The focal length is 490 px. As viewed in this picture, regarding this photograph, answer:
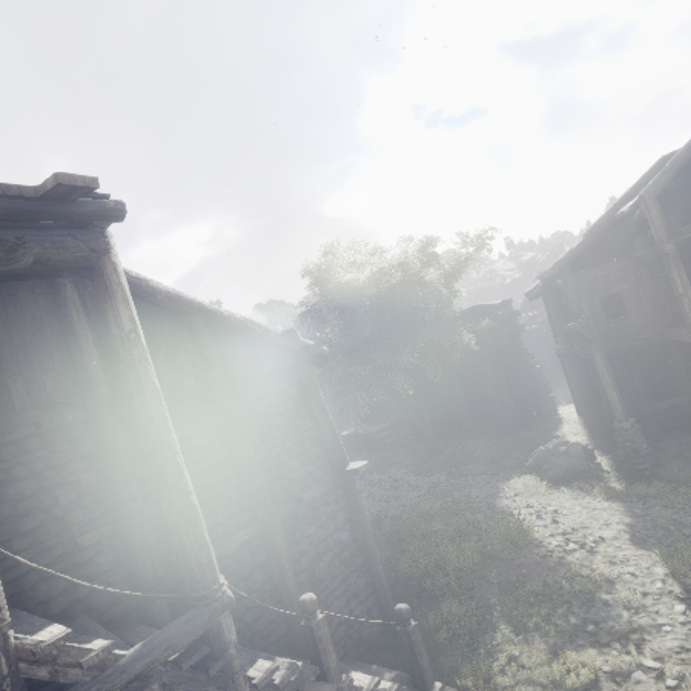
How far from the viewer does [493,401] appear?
27474mm

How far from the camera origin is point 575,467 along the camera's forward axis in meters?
17.0

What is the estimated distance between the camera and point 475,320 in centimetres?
2713

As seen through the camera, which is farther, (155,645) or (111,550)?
(111,550)

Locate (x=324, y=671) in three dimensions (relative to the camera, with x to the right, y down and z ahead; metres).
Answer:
(-0.33, 4.60, 7.38)

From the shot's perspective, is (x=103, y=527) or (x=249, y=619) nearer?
(x=103, y=527)

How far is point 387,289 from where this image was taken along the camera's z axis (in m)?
20.8

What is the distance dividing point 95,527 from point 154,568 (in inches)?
46.0

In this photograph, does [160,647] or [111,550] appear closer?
[160,647]

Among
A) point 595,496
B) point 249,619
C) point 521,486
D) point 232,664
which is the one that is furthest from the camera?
point 521,486

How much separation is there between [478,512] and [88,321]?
12.8 m

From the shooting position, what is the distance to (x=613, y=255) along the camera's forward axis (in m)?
22.6

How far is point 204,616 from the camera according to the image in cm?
621

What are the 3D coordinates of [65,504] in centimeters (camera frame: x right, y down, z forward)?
(-422, 236, 728)

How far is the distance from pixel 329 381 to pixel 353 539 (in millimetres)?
10644

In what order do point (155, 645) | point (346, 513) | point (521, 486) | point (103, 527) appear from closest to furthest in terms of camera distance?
point (155, 645)
point (103, 527)
point (346, 513)
point (521, 486)

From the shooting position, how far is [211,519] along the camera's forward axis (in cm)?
900

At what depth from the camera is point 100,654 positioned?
521 cm

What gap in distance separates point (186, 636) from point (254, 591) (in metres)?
3.44

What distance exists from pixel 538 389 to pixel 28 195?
27967 millimetres

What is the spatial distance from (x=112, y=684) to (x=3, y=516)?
2950 millimetres

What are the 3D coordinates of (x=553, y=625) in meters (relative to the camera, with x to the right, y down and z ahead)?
(3.94, 5.34, 10.27)

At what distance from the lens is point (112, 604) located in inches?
296
